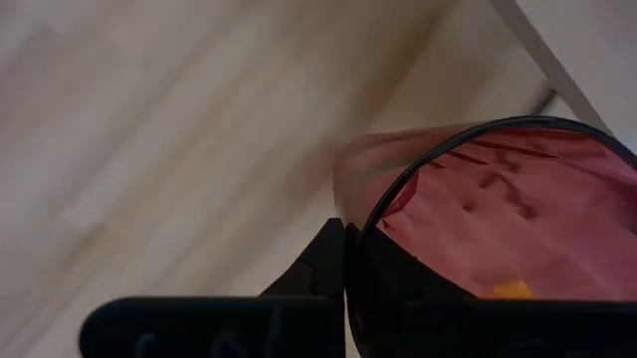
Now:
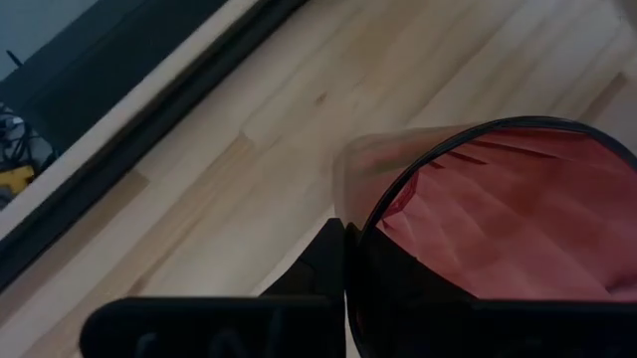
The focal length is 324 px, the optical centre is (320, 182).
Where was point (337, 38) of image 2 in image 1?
out of view
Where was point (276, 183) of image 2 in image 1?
[92, 79]
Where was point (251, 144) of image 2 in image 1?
[57, 35]
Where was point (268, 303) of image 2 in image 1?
on the gripper
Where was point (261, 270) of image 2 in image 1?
[84, 174]
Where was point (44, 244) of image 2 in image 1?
out of view
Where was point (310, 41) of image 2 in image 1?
out of view
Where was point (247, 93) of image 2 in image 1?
out of view
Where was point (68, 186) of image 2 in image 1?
out of view
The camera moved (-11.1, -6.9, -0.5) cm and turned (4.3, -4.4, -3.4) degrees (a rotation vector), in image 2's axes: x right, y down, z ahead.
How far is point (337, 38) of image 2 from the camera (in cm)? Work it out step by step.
Match in image 1: out of view, so can't triangulate
Estimated depth: about 27.0 cm
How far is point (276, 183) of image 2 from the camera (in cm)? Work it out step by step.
Match in image 1: (92, 79)
Lens distortion: small
Corrected for the turn = (92, 79) rotated by (-4.3, 4.4, 3.4) degrees = (137, 98)
Parallax in x = 137 - 276 = -139 px
Pixels from centre = 137 - 320 = -183 px
Depth = (focal length * move right - pixels from centre * move ahead) / parallax = (324 * (-11.1) - (-183) * (-0.5)) / (-139) = (-3596.4 - 91.5) / (-139) = -3687.9 / (-139) = 26.5 cm
